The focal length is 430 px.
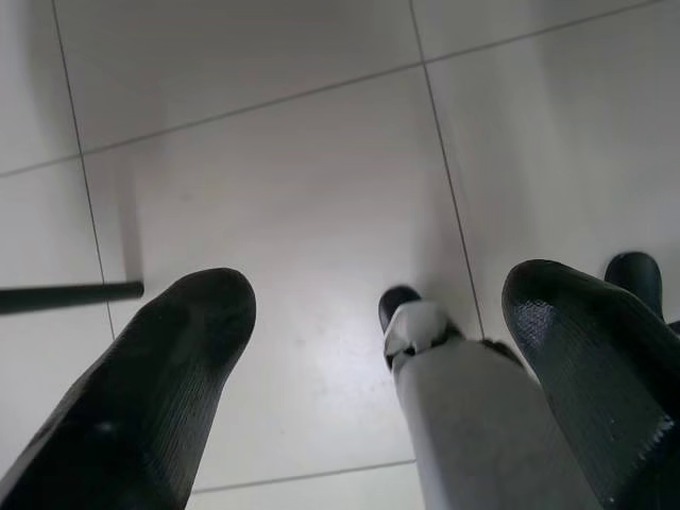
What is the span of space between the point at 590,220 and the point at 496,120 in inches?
7.43

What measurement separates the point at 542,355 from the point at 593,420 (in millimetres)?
17

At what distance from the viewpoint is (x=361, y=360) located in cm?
63.2

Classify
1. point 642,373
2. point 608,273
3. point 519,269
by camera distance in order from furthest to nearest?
point 608,273, point 519,269, point 642,373

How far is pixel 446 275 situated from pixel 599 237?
21.3 cm

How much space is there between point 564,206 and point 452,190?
0.15 meters

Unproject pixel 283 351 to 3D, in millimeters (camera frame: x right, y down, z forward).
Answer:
(-93, 150, 652)

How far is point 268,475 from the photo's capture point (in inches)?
25.72

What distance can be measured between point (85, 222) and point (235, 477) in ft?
1.54

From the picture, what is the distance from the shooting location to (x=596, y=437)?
0.07 m

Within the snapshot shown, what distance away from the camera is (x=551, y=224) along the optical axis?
596 mm

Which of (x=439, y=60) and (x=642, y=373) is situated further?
(x=439, y=60)

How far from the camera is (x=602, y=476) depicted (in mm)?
71

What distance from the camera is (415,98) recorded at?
2.029 feet

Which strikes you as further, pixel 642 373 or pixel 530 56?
pixel 530 56

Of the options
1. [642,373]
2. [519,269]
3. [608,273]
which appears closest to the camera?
[642,373]

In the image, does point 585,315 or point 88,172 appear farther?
point 88,172

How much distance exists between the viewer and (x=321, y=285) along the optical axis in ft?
2.11

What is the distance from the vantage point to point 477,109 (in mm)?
611

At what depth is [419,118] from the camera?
0.62m

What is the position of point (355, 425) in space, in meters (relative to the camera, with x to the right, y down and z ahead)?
(0.015, 0.256, 0.634)

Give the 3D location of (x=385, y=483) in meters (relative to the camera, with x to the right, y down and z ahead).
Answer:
(0.059, 0.343, 0.632)
